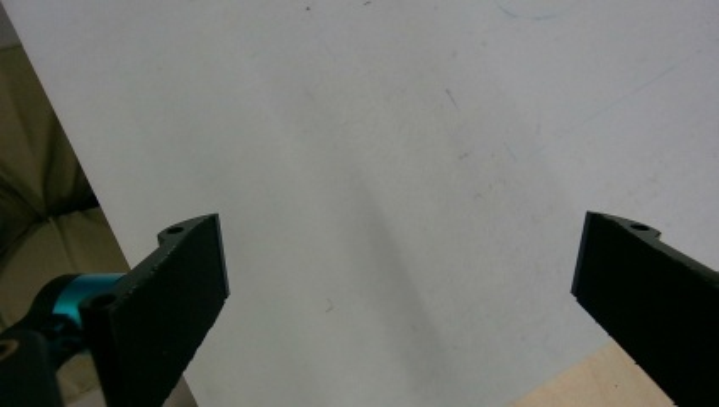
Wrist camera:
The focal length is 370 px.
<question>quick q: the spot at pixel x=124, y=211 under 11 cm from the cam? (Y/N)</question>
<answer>N</answer>
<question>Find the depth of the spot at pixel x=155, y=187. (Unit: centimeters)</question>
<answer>Maybe 24.4 cm.</answer>
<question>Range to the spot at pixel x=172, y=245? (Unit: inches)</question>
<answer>About 3.1 in from the camera.</answer>
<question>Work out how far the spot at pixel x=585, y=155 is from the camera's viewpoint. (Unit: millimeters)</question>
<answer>The depth is 239 mm.</answer>
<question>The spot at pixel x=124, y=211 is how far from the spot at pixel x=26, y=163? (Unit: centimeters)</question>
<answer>approx 26.8 cm</answer>
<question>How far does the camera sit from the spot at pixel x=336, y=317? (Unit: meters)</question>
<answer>Roughly 0.231 m from the viewpoint.</answer>
